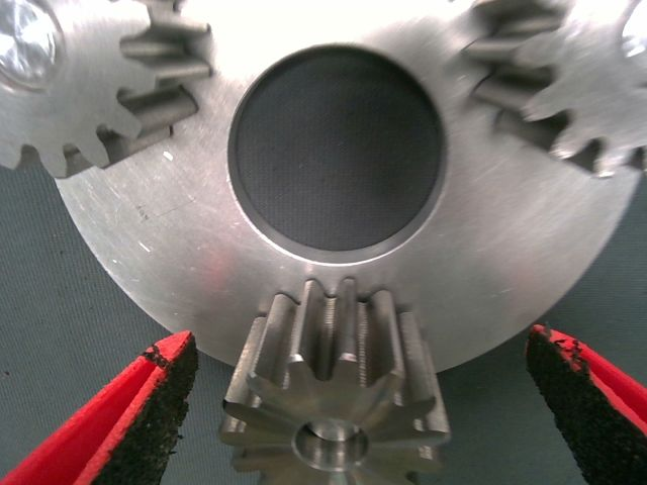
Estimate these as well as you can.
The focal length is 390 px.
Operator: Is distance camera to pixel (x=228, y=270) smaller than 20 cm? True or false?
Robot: true
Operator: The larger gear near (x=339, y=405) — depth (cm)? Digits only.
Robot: 8.1
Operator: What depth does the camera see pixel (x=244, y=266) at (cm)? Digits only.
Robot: 10.1
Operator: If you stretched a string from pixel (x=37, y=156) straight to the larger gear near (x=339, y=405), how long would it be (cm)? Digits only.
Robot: 7.4
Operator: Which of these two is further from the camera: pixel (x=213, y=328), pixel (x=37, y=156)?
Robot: pixel (x=213, y=328)
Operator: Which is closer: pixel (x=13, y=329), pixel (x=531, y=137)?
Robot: pixel (x=531, y=137)
